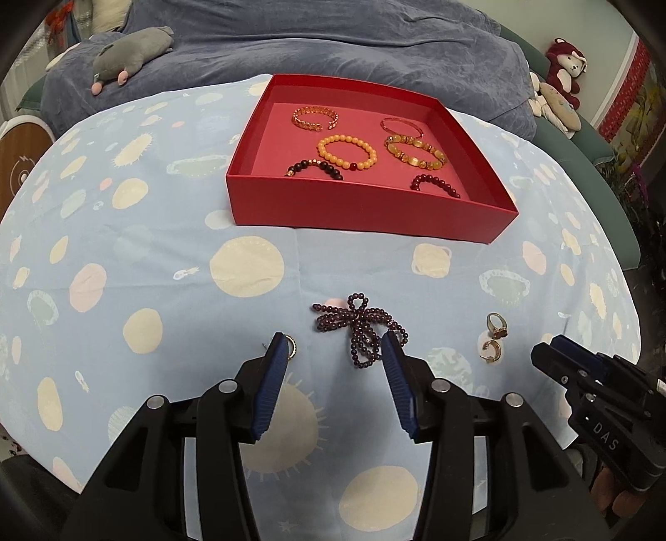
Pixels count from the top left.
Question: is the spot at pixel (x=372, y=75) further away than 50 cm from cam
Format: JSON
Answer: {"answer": true}

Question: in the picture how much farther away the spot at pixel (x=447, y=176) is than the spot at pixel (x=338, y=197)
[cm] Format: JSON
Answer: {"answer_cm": 10.0}

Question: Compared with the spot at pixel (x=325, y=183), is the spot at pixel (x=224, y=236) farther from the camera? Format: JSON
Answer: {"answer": true}

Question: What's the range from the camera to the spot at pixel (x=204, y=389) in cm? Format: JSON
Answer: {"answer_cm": 12.9}

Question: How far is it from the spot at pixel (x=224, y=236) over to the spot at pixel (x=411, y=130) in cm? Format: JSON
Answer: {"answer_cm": 29.3}

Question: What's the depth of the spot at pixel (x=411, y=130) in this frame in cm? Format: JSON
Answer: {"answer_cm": 31.5}

